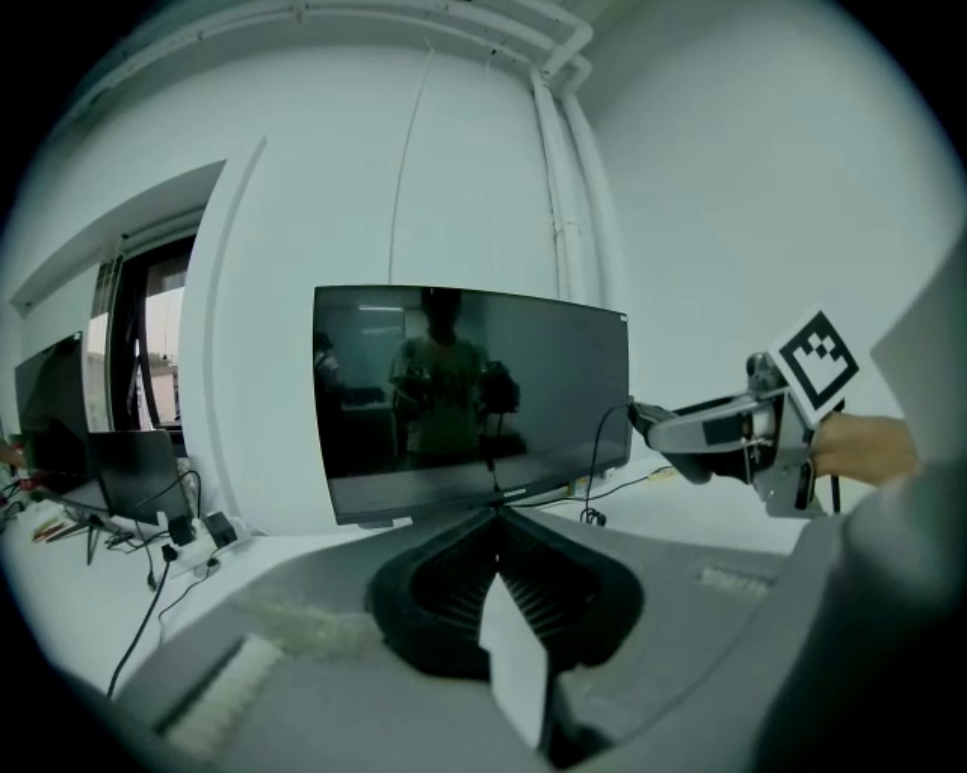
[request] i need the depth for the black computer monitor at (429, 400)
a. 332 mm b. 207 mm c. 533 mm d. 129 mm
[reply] a.
